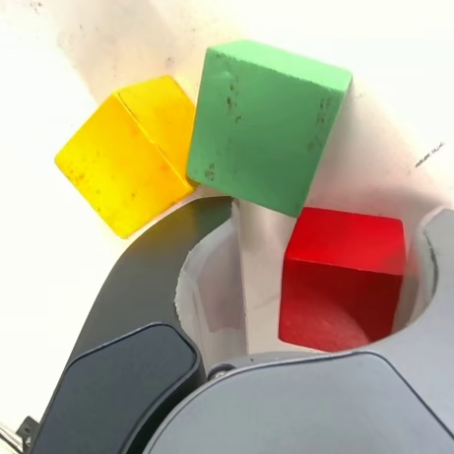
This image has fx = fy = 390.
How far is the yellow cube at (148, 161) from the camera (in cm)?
12.4
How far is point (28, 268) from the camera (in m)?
0.239
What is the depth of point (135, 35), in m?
0.148
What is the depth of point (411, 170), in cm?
14.1
